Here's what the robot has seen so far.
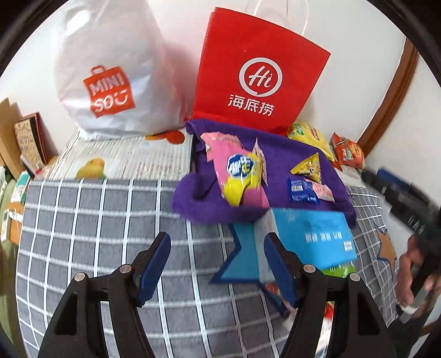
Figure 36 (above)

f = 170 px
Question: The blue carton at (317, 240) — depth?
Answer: 18.3 centimeters

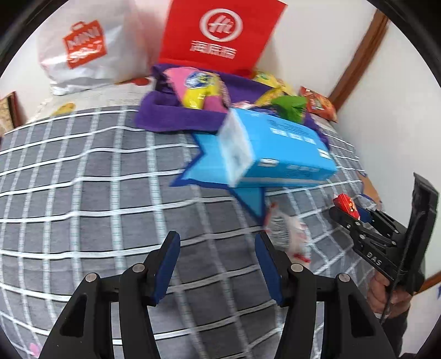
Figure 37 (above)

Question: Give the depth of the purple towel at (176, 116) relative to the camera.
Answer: 19.0 centimeters

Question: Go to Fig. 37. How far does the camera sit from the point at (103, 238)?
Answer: 12.2 centimeters

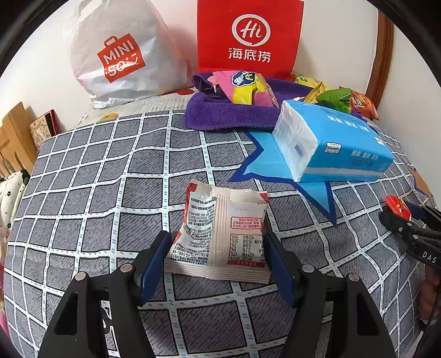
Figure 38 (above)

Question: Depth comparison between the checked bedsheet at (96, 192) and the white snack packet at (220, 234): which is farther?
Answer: The checked bedsheet

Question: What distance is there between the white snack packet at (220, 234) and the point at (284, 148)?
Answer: 13.0 centimeters

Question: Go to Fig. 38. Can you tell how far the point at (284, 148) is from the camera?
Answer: 18.1 centimeters

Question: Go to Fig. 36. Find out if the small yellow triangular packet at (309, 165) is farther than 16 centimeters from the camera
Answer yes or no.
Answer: Yes

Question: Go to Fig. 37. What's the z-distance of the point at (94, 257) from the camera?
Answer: 10.9 centimeters

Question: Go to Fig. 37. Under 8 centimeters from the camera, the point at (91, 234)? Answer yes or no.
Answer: No

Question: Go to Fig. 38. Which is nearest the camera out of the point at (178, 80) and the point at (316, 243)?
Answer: The point at (316, 243)

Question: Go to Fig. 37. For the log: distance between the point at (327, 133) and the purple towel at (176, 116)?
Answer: 43.8 centimeters

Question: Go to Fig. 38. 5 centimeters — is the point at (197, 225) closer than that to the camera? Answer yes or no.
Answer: No

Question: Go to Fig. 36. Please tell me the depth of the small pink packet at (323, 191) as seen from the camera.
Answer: 29.9 centimeters

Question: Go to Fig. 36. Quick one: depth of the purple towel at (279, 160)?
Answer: 35.5 centimeters

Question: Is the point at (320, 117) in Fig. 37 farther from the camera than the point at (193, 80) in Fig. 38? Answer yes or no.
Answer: Yes

